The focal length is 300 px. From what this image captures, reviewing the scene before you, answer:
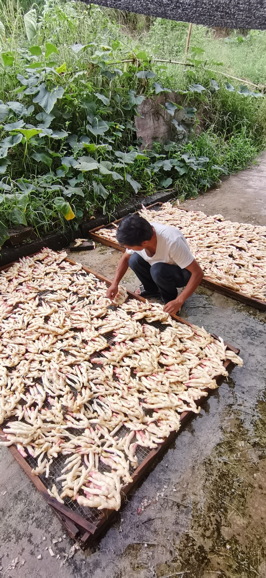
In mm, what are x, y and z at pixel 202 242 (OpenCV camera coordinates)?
(880, -579, 3809)

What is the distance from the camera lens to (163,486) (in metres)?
1.59

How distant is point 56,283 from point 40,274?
0.28 m

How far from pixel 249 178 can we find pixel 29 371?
557 centimetres

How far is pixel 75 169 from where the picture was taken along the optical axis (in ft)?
14.3

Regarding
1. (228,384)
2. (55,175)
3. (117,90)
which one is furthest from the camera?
(117,90)

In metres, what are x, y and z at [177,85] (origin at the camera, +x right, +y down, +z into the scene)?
(0.91, -4.15, 6.18)

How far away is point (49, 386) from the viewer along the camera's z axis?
2072 mm

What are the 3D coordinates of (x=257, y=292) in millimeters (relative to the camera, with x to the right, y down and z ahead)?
(1184, 33, 2881)

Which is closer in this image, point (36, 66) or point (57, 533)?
point (57, 533)

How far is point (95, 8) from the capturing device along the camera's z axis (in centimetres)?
579

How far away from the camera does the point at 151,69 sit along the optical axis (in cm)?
563

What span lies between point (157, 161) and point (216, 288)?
10.6 feet

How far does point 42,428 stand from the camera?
1789 mm

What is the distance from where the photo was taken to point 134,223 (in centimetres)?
209

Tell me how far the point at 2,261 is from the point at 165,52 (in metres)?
7.22

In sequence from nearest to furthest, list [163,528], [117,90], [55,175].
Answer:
1. [163,528]
2. [55,175]
3. [117,90]

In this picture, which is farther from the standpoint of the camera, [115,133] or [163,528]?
[115,133]

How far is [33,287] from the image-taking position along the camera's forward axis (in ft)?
10.2

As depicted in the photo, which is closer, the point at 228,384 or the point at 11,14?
the point at 228,384

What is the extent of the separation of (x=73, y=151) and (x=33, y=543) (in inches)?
169

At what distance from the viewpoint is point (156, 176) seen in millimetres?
5316

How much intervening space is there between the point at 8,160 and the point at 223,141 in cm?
501
